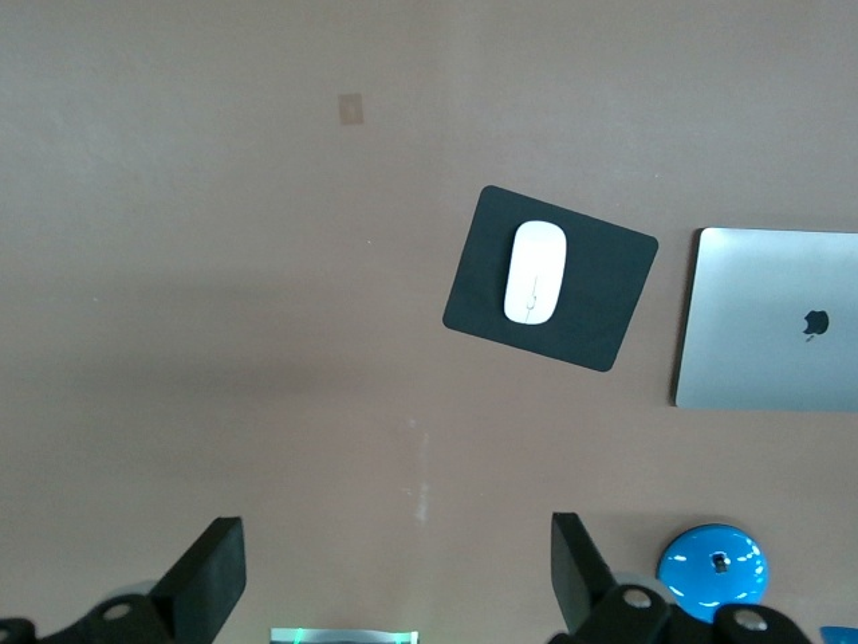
Tell me how long the mouse at [538, 262] is, end to end. Measure in mm.
Answer: Estimated 111 mm.
What's the z-distance of the mouse at [538, 262] from the camera? Measure in mm.
Answer: 554 mm or so.
Teleop here, how wide is the mouse at [538, 262] so I can set the jaws? Measure in mm.
Answer: That'd be about 57 mm.
